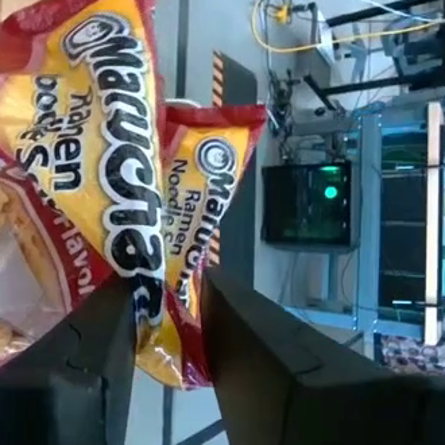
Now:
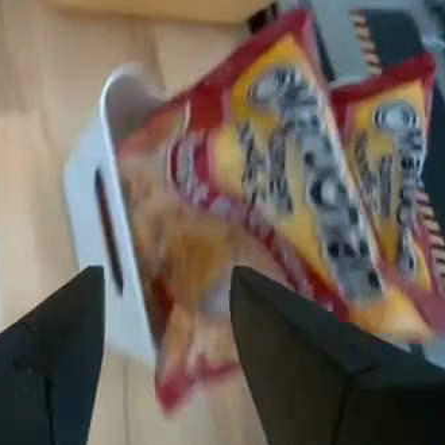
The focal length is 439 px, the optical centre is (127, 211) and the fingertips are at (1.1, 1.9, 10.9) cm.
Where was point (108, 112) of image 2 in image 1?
out of view
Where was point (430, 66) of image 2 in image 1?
[261, 119]
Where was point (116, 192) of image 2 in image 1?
out of view
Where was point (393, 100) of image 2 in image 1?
[219, 139]
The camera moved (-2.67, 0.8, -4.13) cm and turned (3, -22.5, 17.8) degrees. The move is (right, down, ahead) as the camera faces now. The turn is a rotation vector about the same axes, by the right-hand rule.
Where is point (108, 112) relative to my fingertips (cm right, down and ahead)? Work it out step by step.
Same point in image 1: out of view, so can't triangulate
Estimated depth ≈ 19.6 cm
Right of the camera = (x - centre x) * depth / focal length = (108 - 127) * 19.6 / 439 = -0.8 cm
Down from the camera = (y - centre y) * depth / focal length = (112 - 211) * 19.6 / 439 = -4.4 cm
Offset = (right, down, depth) - fingertips = (-0.8, -4.4, 19.6) - (1.1, 1.9, 10.9) = (-1.9, -6.3, 8.7) cm
If I closed now, would that point be between the fingertips? no
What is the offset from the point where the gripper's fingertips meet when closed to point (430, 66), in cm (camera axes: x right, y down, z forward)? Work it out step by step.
Same point in image 1: (261, 119)
Lens distortion: small, but there's too little parallax to triangulate reliably
Estimated depth ≈ 24.6 cm
Right of the camera ≈ 17.3 cm
Down from the camera ≈ -8.2 cm
Offset = (right, down, depth) - fingertips = (17.3, -8.2, 24.6) - (1.1, 1.9, 10.9) = (16.2, -10.1, 13.7) cm
If I closed now, would that point be between the fingertips? no
